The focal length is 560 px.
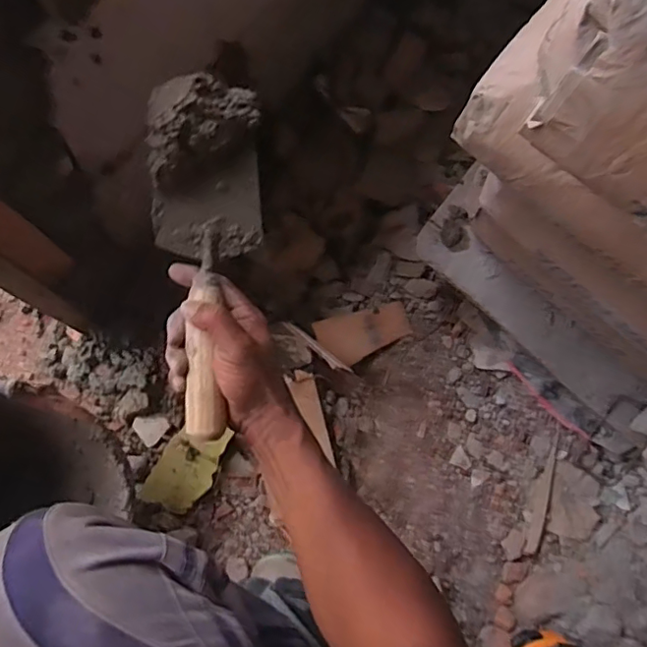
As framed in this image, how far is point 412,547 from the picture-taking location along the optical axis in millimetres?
770

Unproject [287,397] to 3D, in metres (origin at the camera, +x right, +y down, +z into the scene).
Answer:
(-0.030, 0.062, 0.466)

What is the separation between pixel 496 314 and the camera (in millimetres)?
735

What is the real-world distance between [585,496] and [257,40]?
77.5 centimetres

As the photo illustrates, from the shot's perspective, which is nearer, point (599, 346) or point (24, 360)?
point (599, 346)

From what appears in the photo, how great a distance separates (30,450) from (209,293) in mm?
550

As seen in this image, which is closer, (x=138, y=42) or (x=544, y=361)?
(x=138, y=42)

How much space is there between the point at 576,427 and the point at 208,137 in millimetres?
624

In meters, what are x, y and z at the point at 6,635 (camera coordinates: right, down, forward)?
(-0.188, 0.185, 0.330)

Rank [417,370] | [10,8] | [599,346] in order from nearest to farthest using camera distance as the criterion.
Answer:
[10,8] → [599,346] → [417,370]

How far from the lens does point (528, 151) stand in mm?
442

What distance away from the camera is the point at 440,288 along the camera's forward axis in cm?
82.2

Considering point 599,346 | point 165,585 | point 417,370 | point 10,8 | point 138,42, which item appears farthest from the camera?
point 417,370

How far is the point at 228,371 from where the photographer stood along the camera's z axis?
1.463ft

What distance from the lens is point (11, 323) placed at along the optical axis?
854 mm

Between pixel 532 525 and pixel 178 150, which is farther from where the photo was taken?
pixel 532 525

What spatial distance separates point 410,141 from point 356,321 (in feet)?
0.999

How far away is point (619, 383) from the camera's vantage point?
0.748m

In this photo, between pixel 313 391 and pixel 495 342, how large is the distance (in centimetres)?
26.8

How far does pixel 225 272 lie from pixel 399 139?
0.345 m

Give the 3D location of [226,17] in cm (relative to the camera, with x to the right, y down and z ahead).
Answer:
(-11.8, -37.2, 67.6)

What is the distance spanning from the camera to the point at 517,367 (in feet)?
2.548

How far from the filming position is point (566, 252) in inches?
21.10
